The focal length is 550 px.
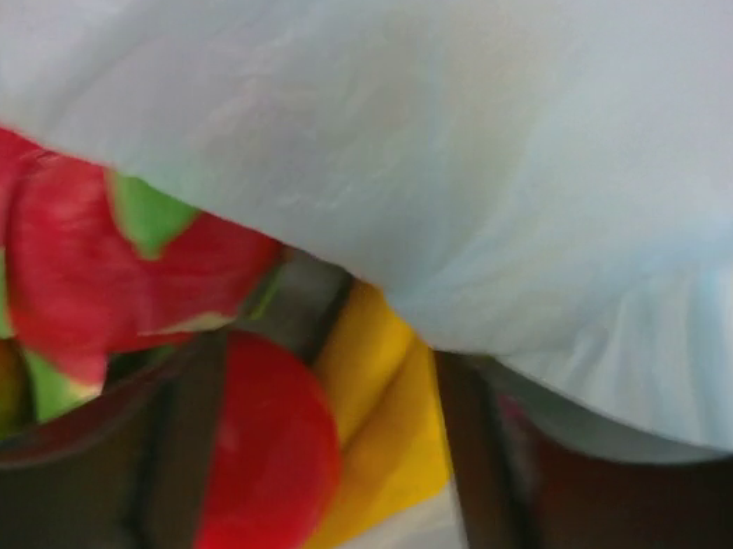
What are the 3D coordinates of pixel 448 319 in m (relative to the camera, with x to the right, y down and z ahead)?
(0.022, 0.012, 0.154)

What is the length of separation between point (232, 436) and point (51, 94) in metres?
0.10

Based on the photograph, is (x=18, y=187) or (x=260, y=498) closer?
(x=18, y=187)

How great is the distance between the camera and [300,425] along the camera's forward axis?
172mm

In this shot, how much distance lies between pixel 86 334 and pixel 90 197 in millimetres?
31

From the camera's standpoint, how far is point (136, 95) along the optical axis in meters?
0.12

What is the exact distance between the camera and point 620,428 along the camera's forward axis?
0.08 m

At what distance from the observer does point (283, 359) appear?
0.18 m

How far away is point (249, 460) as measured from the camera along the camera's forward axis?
16.0 centimetres

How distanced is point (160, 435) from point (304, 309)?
13.3 cm

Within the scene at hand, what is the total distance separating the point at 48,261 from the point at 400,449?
0.13 m

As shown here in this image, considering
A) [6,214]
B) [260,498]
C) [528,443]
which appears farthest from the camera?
[260,498]

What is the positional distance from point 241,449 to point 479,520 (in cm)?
8.1

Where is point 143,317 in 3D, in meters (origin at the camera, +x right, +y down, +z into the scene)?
(-0.052, 0.010, 0.125)

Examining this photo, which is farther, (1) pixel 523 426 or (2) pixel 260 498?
(2) pixel 260 498

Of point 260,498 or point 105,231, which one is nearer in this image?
point 105,231

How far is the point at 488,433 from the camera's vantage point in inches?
3.76

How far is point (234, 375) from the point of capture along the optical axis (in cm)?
16.7

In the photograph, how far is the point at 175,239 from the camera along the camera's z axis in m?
0.12

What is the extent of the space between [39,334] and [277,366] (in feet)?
0.24

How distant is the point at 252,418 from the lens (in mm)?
164

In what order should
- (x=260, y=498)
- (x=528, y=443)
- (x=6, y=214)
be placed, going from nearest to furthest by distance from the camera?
(x=528, y=443) < (x=6, y=214) < (x=260, y=498)

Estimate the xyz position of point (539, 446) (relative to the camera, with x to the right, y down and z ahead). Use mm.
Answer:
(23, 23, 74)
